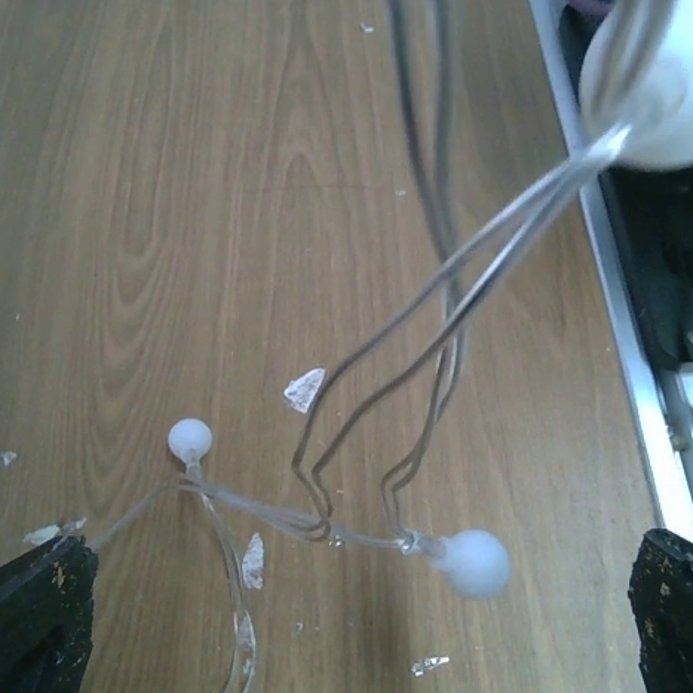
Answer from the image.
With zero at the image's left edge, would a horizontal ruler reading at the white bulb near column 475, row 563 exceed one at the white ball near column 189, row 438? Yes.
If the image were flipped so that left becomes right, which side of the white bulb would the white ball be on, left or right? Right.
